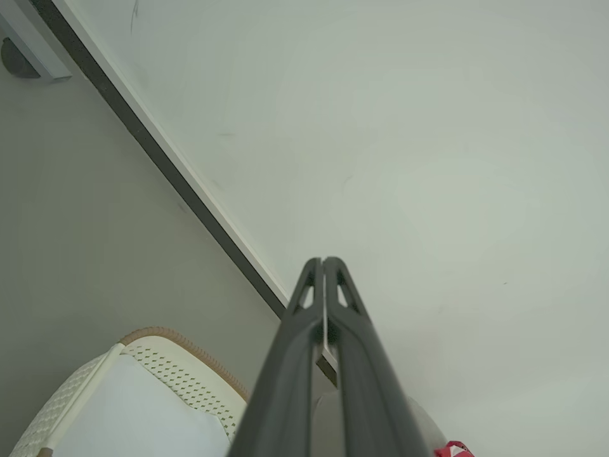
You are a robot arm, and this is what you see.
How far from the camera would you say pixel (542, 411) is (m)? 0.892 m
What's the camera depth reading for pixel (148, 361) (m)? 0.450 m
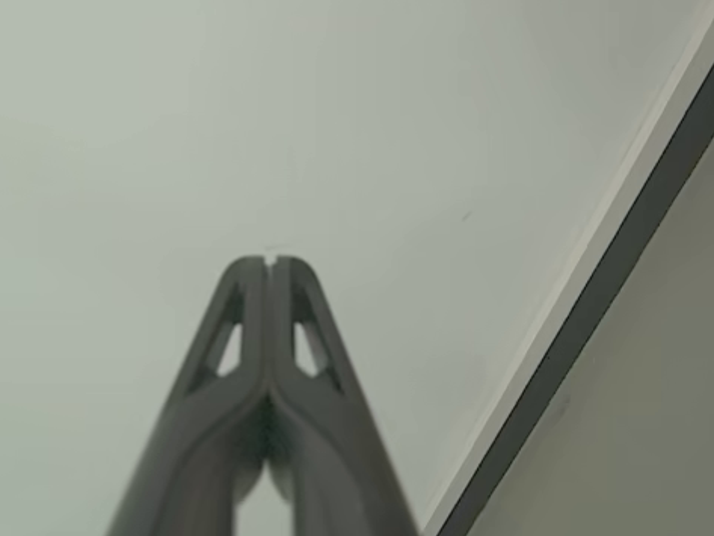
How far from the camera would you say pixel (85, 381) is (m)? 0.774 m
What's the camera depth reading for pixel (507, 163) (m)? 0.704 m
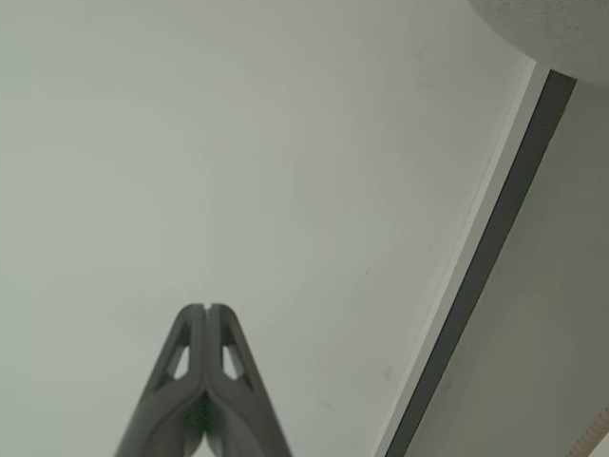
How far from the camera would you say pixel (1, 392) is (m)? 0.667 m
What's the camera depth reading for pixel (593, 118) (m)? 0.657 m
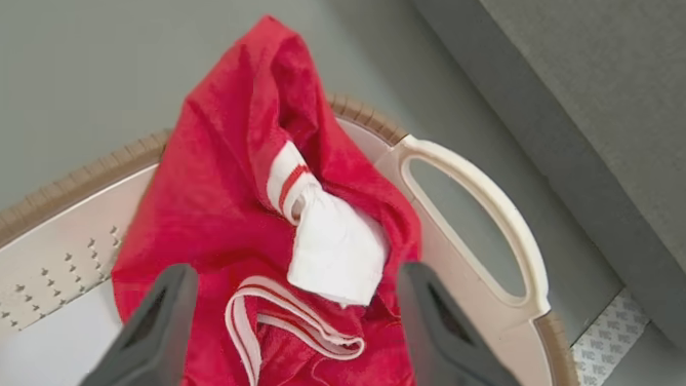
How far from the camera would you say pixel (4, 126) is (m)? 0.339 m
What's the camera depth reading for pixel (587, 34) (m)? 0.363 m
